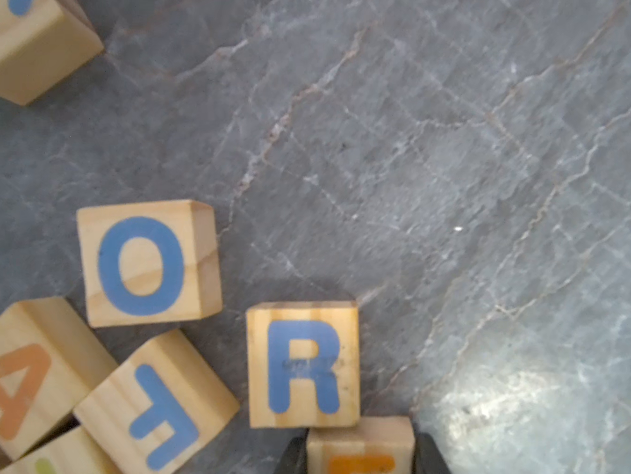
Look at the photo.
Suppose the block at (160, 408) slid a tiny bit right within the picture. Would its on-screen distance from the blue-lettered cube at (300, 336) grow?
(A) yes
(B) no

(B) no

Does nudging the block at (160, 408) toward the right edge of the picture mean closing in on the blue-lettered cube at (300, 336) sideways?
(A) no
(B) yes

(B) yes

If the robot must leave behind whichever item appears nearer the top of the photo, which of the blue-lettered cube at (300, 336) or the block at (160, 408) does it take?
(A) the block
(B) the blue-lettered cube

(A) the block

